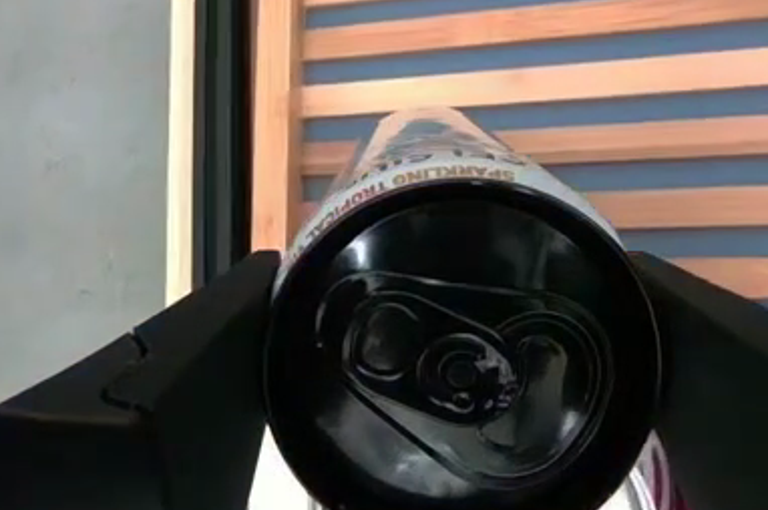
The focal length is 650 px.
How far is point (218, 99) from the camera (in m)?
0.302
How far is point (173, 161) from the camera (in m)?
0.308
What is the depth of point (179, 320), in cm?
7.9
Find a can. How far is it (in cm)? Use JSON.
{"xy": [461, 328], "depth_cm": 8.8}
